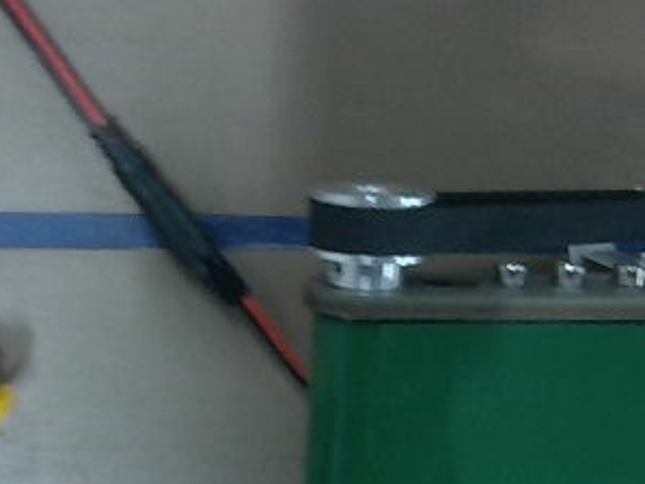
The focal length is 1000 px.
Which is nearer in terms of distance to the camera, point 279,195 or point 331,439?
point 331,439

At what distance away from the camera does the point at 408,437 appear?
22.3cm

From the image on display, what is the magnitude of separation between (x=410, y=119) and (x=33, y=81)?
0.335 feet

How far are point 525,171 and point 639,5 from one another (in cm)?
5.5

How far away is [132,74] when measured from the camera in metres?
0.27

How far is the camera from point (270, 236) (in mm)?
281

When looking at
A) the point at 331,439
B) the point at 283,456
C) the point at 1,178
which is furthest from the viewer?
the point at 283,456

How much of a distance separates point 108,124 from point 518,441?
13.3 centimetres

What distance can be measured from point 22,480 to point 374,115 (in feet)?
0.47

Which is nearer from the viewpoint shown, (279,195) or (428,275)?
(428,275)

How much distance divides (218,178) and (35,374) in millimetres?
76

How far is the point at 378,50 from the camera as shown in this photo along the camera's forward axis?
0.914ft

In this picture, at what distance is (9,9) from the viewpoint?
0.26 metres

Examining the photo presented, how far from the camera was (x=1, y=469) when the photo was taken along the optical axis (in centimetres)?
28.1

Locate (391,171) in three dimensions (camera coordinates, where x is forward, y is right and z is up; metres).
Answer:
(0.284, 0.019, 0.020)

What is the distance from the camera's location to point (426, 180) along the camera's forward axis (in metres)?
0.29

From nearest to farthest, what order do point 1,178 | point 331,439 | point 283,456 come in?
point 331,439 < point 1,178 < point 283,456

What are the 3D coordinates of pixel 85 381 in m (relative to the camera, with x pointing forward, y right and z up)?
(0.280, -0.067, -0.039)

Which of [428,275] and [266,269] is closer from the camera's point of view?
[428,275]

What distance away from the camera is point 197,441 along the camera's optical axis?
0.946ft

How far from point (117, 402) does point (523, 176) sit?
13.3 centimetres

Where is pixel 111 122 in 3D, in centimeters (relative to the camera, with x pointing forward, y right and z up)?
(26.7, -5.6, 3.1)

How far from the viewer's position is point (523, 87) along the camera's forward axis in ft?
0.94
